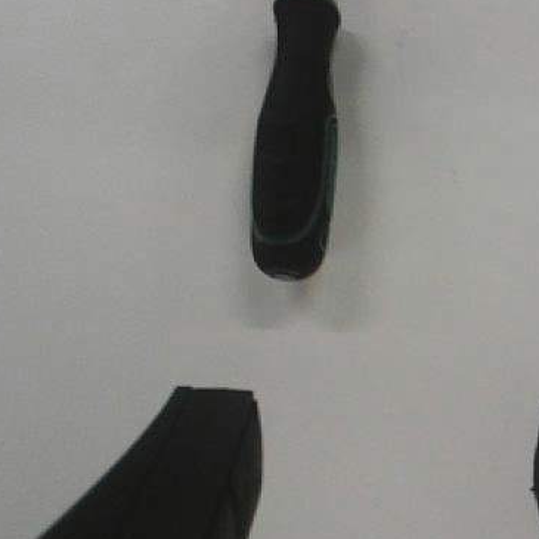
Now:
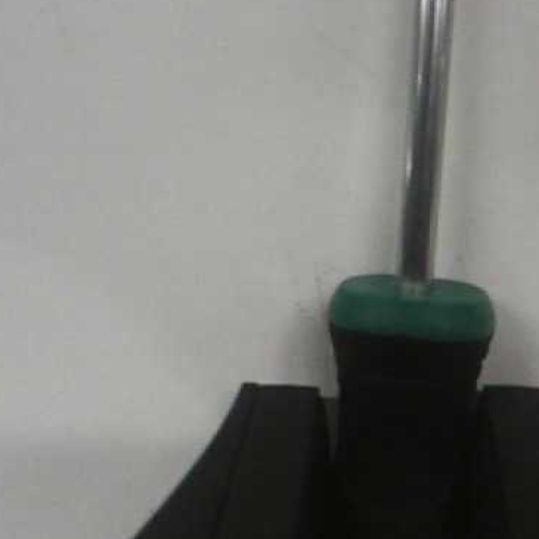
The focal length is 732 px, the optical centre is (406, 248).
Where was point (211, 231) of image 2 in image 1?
[214, 21]
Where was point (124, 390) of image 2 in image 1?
[169, 94]
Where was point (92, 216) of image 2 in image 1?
[162, 19]
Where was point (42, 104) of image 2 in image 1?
out of view
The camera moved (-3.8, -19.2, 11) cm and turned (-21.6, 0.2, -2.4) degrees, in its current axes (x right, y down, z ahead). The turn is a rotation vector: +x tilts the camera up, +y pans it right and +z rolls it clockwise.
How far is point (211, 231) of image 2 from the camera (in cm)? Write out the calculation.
Same point in image 1: (214, 21)
Lens distortion: small
Corrected for the turn = (214, 21) rotated by (21.6, -0.2, 2.4) degrees = (186, -352)
Shift in y = -352 - 231 = -583 px
Pixels from centre = -352 - 248 = -600 px
Depth = (focal length * move down - pixels from centre * move ahead) / shift = (732 * (-19.2) - (-600) * 11) / (-583) = (-14054.4 - (-6600)) / (-583) = -7454.4 / (-583) = 12.8 cm
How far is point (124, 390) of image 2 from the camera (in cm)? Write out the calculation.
Same point in image 1: (169, 94)
Lens distortion: small
Corrected for the turn = (169, 94) rotated by (21.6, -0.2, 2.4) degrees = (138, -249)
Shift in y = -249 - 390 = -639 px
Pixels from centre = -249 - 248 = -497 px
Depth = (focal length * move down - pixels from centre * move ahead) / shift = (732 * (-19.2) - (-497) * 11) / (-639) = (-14054.4 - (-5467)) / (-639) = -8587.4 / (-639) = 13.4 cm
